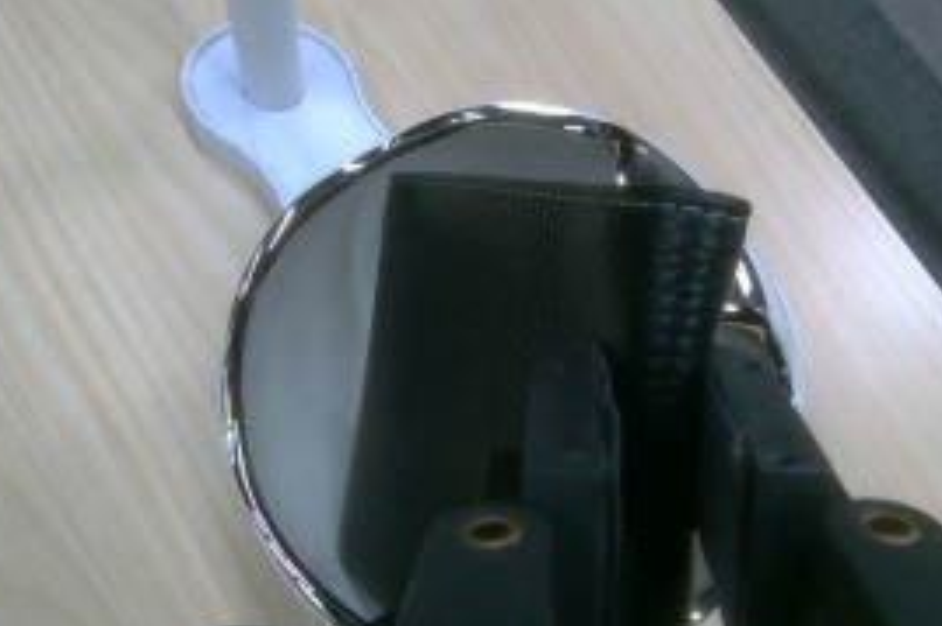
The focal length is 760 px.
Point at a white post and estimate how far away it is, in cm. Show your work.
Location: (257, 19)
Edge pixels: (233, 25), (295, 19)
Apparent size = √((295 - 233)² + (25 - 19)²) = 62 px
Physical size ≈ 1.9 cm
Depth = focal length · physical size / apparent size = 760 · 1.9 / 62 = 23.3 cm
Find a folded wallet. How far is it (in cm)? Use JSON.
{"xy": [474, 302], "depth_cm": 13.5}
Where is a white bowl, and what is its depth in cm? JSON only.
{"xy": [295, 333], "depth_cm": 17.8}
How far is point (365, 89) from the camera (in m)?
0.289
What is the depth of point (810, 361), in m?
0.297
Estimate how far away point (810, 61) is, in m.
1.400
